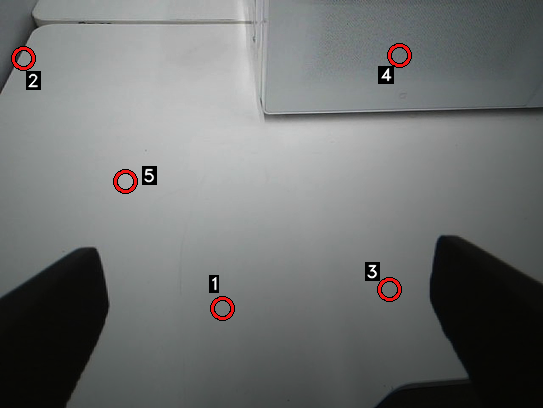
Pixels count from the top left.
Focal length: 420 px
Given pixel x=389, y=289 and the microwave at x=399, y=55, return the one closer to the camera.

Pixel x=389, y=289 is closer to the camera.

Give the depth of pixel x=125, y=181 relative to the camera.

465 mm.

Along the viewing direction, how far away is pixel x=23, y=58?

About 614 mm.

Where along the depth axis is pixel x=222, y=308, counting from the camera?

370 mm, roughly.

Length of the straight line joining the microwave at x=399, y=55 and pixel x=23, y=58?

Close to 524 mm.

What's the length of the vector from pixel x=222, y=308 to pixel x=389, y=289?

~154 mm

